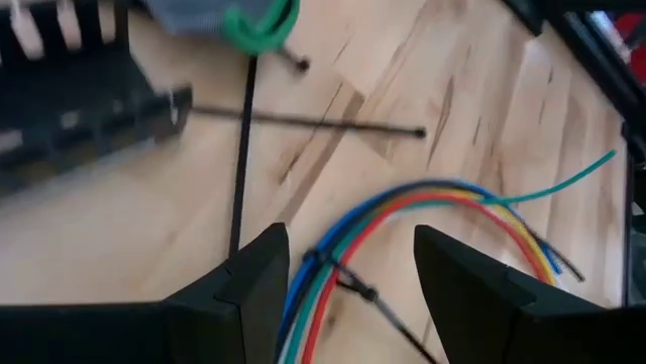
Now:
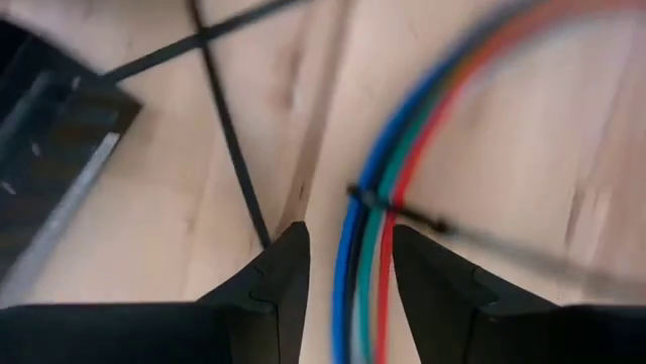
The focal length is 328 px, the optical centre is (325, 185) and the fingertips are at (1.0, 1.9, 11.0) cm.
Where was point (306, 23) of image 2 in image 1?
[308, 141]
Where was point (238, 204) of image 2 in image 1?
[220, 235]
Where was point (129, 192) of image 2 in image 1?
[133, 191]
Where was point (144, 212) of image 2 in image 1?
[137, 212]
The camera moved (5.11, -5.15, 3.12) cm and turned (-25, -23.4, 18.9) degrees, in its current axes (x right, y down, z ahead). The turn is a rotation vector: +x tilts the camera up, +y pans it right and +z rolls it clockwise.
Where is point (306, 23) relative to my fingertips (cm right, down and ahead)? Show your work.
Match in image 1: (308, 141)
Lens distortion: small
Without the rotation = (308, 141) rotated by (25, 23.4, -18.9) degrees = (411, -48)
Parallax in x = 411 - 306 = 105 px
Pixels from centre = 411 - 325 = 86 px
Depth = (focal length · move right - pixels from centre · move ahead) / parallax = (328 · 5.11 - 86 · 3.12) / 105 = (1676.08 - 268.32) / 105 = 1407.76 / 105 = 13.4 cm
Right of the camera = (x - centre x) · depth / focal length = (306 - 325) · 13.4 / 328 = -0.8 cm
Down from the camera = (y - centre y) · depth / focal length = (23 - 185) · 13.4 / 328 = -6.6 cm
From the fingertips = (right, down, depth) - fingertips = (-0.8, -6.6, 13.4) - (1.0, 1.9, 11.0) = (-1.8, -8.5, 2.4) cm
Between the fingers? no
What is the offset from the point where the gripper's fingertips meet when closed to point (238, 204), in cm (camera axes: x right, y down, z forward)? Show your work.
Match in image 1: (220, 235)
Lens distortion: small
Without the rotation = (220, 235) rotated by (25, 23.4, -18.9) degrees = (354, 99)
Parallax in x = 354 - 238 = 116 px
Pixels from centre = 354 - 325 = 29 px
Depth = (focal length · move right - pixels from centre · move ahead) / parallax = (328 · 5.11 - 29 · 3.12) / 116 = (1676.08 - 90.48) / 116 = 1585.6 / 116 = 13.7 cm
Right of the camera = (x - centre x) · depth / focal length = (238 - 325) · 13.7 / 328 = -3.6 cm
Down from the camera = (y - centre y) · depth / focal length = (204 - 185) · 13.7 / 328 = 0.8 cm
From the fingertips = (right, down, depth) - fingertips = (-3.6, 0.8, 13.7) - (1.0, 1.9, 11.0) = (-4.6, -1.1, 2.7) cm
Between the fingers? no
